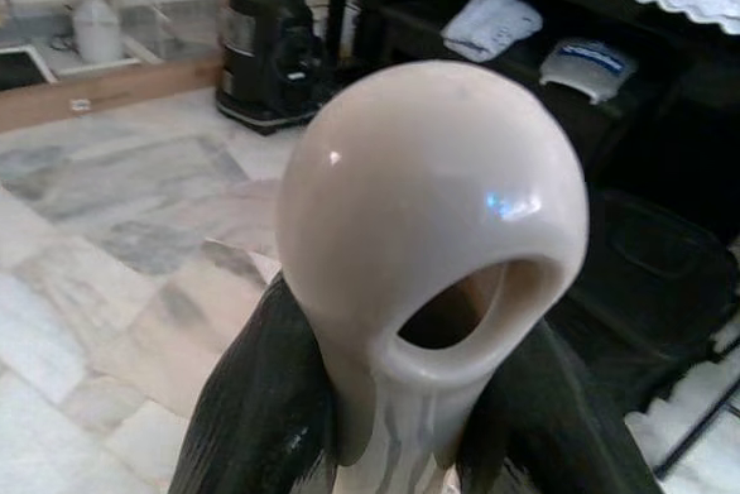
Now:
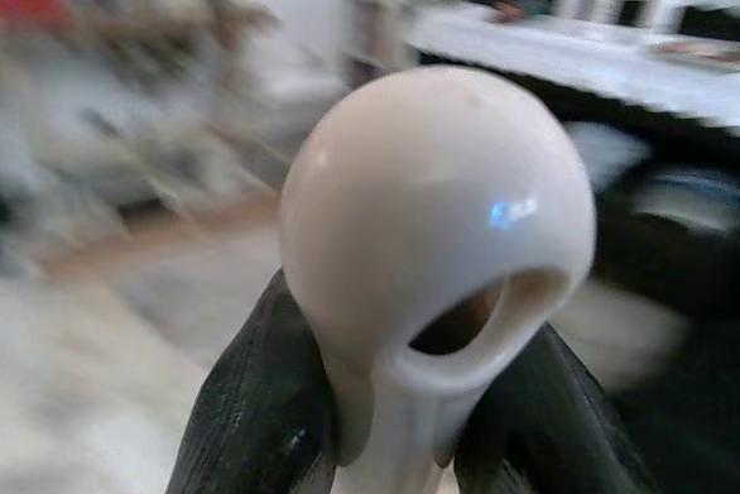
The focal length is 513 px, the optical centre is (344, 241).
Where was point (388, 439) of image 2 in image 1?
on the gripper
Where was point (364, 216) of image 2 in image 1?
moved
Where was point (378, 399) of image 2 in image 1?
on the gripper
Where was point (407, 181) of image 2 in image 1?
moved
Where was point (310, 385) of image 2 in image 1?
on the gripper
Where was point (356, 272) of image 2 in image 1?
moved
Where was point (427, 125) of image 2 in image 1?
moved
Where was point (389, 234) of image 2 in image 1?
moved
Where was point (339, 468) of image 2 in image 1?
on the gripper
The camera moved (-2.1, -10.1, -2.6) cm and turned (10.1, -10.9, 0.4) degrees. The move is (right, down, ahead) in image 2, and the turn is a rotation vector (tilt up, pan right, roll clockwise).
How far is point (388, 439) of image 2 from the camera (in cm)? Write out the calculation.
Match in image 1: it moves with the camera, so can't triangulate
Estimated depth ≈ 6.7 cm
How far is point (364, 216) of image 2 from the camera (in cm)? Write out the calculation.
Match in image 1: it moved, so can't triangulate
Estimated depth ≈ 5.7 cm
